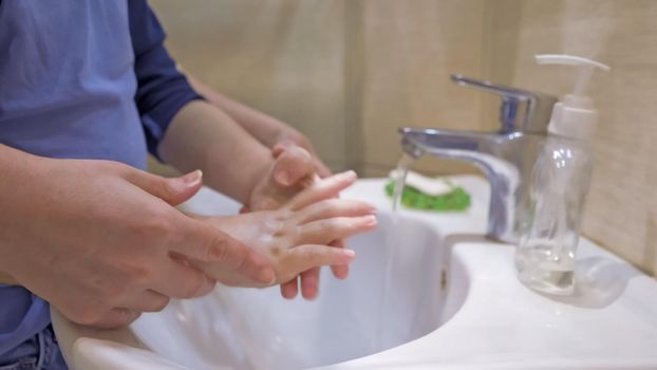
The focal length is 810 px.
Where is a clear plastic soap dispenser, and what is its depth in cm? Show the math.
Location: (560, 186)
Opposite edges: (543, 290), (579, 57)
Size in the image = √((579 − 543)² + (290 − 57)²) = 236 px
Physical size ≈ 17.3 cm
Distance from the camera = focal length × physical size / size in the image = 810 × 17.3 / 236 = 59.4 cm
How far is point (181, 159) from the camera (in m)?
0.751
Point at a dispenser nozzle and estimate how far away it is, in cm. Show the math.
Location: (578, 63)
Opposite edges: (536, 55), (606, 71)
Size in the image = √((606 − 536)² + (71 − 55)²) = 72 px
Physical size ≈ 5.0 cm
Distance from the camera = focal length × physical size / size in the image = 810 × 5.0 / 72 = 56.2 cm
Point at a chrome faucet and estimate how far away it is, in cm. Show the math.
Location: (494, 151)
Opposite edges: (475, 79), (513, 242)
Size in the image = √((513 − 475)² + (242 − 79)²) = 167 px
Physical size ≈ 13.5 cm
Distance from the camera = focal length × physical size / size in the image = 810 × 13.5 / 167 = 65.5 cm
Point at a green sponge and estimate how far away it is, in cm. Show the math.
Location: (432, 201)
Opposite edges: (386, 192), (469, 203)
Size in the image = √((469 − 386)² + (203 − 192)²) = 84 px
Physical size ≈ 8.0 cm
Distance from the camera = focal length × physical size / size in the image = 810 × 8.0 / 84 = 77.1 cm
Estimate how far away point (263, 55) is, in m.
0.959
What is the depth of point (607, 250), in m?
0.643
